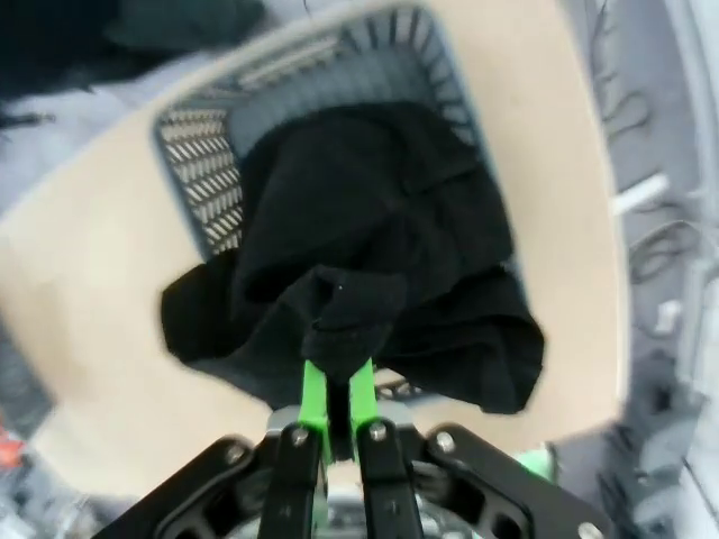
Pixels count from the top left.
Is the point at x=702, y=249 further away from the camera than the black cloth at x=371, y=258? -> yes
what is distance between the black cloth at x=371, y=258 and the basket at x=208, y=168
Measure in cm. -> 16.5
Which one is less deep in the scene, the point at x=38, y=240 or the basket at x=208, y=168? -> basket at x=208, y=168
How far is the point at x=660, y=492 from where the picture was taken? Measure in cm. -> 116.5
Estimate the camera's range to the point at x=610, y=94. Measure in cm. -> 106.7
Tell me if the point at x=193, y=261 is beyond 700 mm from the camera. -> no
